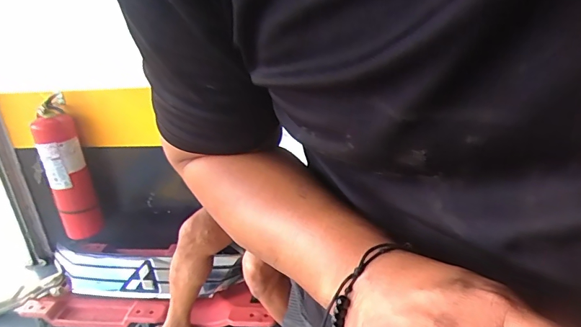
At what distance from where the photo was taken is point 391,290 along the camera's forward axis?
0.217 m

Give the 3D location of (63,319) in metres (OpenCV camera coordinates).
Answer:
(-0.843, 0.578, 1.529)

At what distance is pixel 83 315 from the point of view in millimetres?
1530

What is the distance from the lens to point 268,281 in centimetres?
109.9

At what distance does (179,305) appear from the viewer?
1.355m

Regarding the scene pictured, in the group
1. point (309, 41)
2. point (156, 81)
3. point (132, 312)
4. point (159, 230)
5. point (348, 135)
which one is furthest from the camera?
point (159, 230)

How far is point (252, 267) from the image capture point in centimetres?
109.6

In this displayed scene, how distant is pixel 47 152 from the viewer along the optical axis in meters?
1.479

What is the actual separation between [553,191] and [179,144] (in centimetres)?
27.5

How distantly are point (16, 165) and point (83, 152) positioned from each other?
28.8 cm

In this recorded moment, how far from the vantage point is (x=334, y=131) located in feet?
0.759

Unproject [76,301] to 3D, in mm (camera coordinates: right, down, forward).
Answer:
(-837, 539, 1610)

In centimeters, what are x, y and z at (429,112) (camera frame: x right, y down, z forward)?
(6.7, -2.5, 19.9)

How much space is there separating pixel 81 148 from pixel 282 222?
1.440 meters

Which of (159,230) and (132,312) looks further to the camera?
(159,230)

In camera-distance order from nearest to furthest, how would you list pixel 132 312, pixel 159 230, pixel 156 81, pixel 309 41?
pixel 309 41
pixel 156 81
pixel 132 312
pixel 159 230

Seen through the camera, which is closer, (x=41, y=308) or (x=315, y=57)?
(x=315, y=57)

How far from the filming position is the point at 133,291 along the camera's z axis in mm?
1542

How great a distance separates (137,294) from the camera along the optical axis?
60.79 inches

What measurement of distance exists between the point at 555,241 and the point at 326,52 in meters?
0.161

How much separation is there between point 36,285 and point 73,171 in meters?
0.496

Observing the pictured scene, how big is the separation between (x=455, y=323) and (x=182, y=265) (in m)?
1.220

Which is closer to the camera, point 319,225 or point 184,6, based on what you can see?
point 184,6
